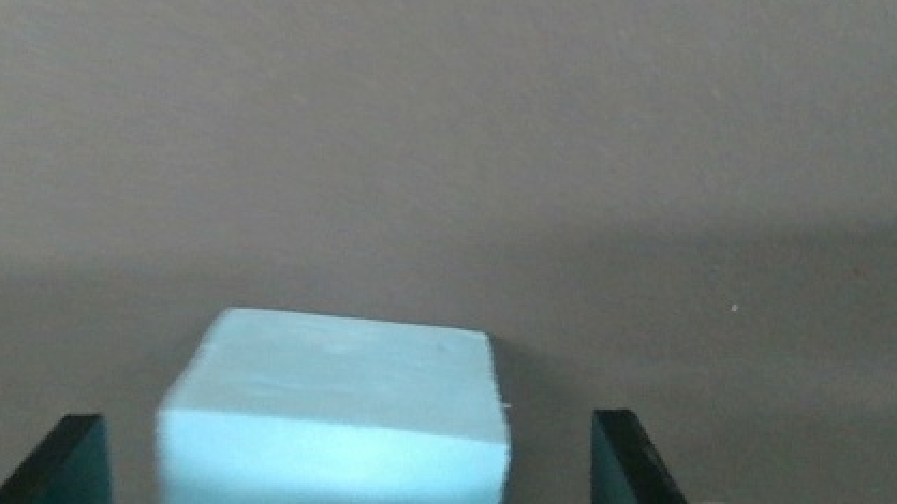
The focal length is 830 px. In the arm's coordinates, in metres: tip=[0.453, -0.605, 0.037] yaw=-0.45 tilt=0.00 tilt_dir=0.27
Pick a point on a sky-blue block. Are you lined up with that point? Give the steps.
Sky-blue block: pixel (331, 490)
Where the gripper would land: (353, 467)
Error right in the image ~ -0.002 m
Error up in the image ~ 0.005 m, after correcting for the viewing angle (in raw pixels, the point is below the landing spot)
Image right, in the arm's axes = (cos(yaw), sin(yaw)) = (cos(-0.45), sin(-0.45)) = (0.900, -0.435)
Image up, in the arm's axes = (-sin(yaw), cos(yaw)) = (0.435, 0.900)
Move = error right * image right + error up * image up = -0.002 * (0.900, -0.435) + 0.005 * (0.435, 0.900) = (0.000, 0.005) m
Goal = tip + move = (0.453, -0.605) + (0.000, 0.005) = (0.453, -0.600) m
Length of the move = sqrt(0.000**2 + 0.005**2) = 0.005 m
Lined up (within 0.02 m)? 0.005 < 0.02, so yes
